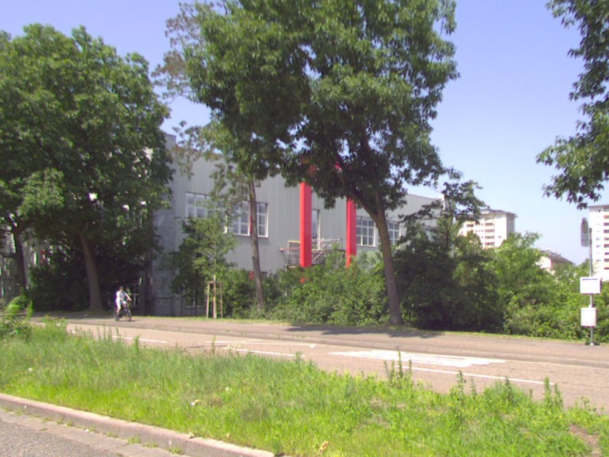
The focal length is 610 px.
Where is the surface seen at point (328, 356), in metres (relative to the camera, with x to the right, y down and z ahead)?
(0.59, 2.96, 14.39)

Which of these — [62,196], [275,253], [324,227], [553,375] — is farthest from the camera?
[324,227]

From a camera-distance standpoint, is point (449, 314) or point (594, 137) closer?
point (594, 137)

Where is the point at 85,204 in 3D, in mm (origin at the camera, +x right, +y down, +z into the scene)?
(-12631, -1335, 36876)

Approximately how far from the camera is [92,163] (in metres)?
38.7

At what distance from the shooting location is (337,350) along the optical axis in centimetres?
1628

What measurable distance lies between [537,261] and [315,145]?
48.6 feet

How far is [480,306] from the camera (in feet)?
82.9

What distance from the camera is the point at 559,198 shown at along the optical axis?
1786cm

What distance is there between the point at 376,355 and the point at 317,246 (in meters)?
45.0

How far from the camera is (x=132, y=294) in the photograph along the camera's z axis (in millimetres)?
44288

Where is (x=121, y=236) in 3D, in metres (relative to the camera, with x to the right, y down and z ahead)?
(-10.68, 0.49, 36.89)

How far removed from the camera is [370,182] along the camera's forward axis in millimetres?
20539

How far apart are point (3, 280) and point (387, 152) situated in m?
59.6

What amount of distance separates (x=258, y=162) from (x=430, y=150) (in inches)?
296

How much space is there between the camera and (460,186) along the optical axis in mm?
25031

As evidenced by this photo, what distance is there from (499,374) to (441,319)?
13.5m

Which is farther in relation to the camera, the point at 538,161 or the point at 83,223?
the point at 83,223

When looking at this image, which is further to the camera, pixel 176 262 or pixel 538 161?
pixel 176 262

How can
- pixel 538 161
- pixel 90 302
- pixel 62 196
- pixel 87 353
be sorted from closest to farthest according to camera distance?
pixel 87 353 < pixel 538 161 < pixel 62 196 < pixel 90 302

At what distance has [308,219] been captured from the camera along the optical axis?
2128 inches

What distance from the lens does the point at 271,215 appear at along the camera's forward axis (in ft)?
183

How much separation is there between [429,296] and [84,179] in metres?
20.8
